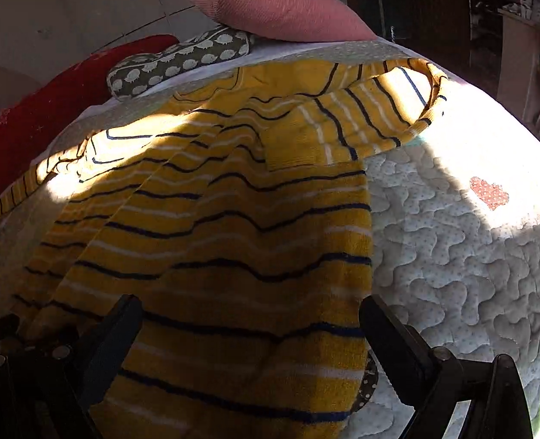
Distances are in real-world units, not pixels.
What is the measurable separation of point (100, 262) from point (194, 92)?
35.7 cm

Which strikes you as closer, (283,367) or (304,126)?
(283,367)

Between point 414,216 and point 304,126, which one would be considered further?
point 304,126

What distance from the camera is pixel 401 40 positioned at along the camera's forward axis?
228.1 cm

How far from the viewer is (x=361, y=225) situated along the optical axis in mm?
166

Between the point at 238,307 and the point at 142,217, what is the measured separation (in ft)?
0.413

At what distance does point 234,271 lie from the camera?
0.158 m

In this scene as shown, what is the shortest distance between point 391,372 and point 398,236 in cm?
11.2

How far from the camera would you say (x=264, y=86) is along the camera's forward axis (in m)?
0.365

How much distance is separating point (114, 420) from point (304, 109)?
0.315m

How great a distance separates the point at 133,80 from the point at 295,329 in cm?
70.5

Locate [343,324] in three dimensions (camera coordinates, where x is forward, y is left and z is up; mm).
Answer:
(121, -37, -52)

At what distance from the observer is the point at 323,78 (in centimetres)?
34.1

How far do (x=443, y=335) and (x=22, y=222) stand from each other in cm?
57.9

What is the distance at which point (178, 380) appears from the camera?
11.7 cm

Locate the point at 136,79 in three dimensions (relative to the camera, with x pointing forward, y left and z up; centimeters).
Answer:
(55.8, 34.3, 37.0)

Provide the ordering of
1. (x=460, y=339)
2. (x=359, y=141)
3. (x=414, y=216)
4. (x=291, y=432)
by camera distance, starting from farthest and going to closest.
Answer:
1. (x=359, y=141)
2. (x=414, y=216)
3. (x=460, y=339)
4. (x=291, y=432)

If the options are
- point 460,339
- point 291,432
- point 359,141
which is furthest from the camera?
point 359,141

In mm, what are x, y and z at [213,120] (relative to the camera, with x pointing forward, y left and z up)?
(322, 73, 130)

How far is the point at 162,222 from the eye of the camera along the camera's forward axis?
211 mm

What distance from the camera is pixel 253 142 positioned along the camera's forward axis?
0.252 metres

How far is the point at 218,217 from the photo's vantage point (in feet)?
0.623
